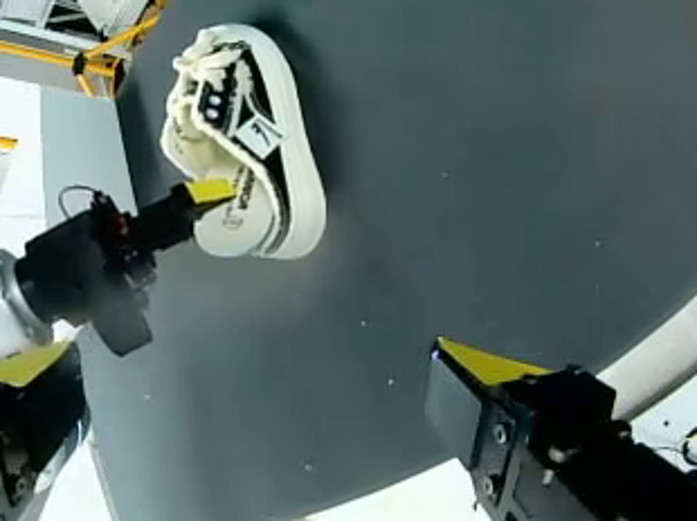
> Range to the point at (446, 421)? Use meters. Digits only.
0.110
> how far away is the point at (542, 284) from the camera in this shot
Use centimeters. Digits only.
28.1
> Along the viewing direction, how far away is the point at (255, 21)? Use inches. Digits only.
18.1
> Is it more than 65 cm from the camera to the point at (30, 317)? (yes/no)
No.
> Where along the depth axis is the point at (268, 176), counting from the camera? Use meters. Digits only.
0.371
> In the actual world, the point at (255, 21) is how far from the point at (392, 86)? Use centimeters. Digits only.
21.2
